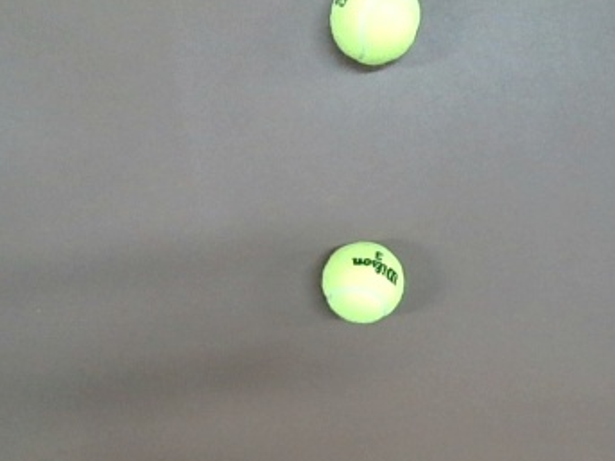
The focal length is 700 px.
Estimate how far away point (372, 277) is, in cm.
55.7
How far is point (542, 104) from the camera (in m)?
0.58
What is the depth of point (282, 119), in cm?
58.6
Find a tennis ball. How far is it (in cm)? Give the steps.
Pixel: (375, 13)
Edge pixels: (330, 18), (418, 18)
Size in pixels = 418 - 330 = 88 px
Real size ≈ 6.6 cm
Depth = focal length * real size / size in pixels = 700 * 6.6 / 88 = 52.5 cm
